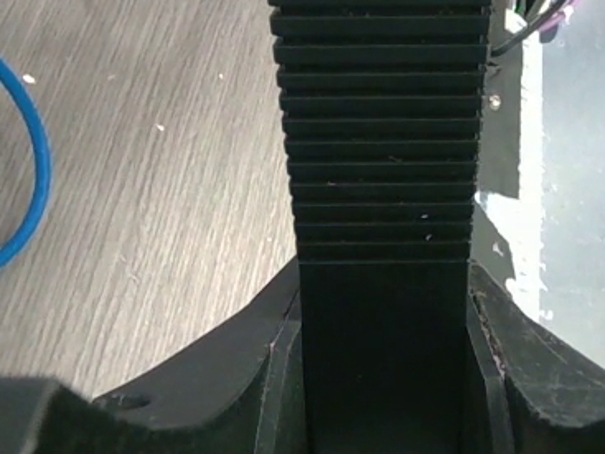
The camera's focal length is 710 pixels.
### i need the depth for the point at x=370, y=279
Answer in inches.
4.0 in, roughly.

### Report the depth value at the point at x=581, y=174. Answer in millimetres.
About 532 mm from the camera.

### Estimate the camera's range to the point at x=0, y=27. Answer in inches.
13.3 in, roughly.

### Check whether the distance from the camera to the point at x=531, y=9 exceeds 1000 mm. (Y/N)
N

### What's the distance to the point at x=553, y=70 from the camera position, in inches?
Roughly 21.9 in.

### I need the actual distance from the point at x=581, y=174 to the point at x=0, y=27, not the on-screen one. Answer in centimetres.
Somewhere around 40.7 cm.

